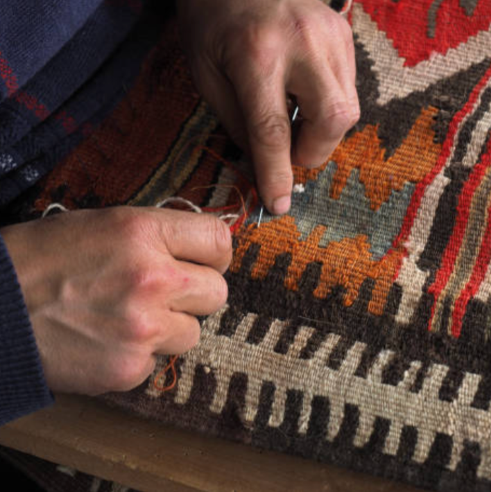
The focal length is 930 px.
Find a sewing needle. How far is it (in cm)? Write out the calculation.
Position in the image: (263, 206)
Edges: (257, 225), (297, 106)
Size in the image = sqrt((297 - 257)^2 + (225 - 106)^2) = 126 px
Actual size ≈ 6.5 cm
Distance from the camera = focal length * actual size / size in the image = 930 * 6.5 / 126 = 48.0 cm
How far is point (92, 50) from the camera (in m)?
0.507
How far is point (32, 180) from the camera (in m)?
0.501
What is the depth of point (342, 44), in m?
0.463
